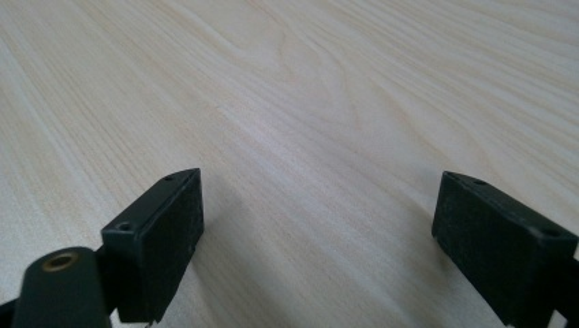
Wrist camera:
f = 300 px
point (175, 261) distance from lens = 7.4 centimetres
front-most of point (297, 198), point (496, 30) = point (297, 198)
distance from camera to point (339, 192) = 11.1 centimetres
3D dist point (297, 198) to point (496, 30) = 14.1 centimetres
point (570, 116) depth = 12.7 centimetres
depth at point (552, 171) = 11.4 centimetres
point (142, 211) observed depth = 6.6 centimetres
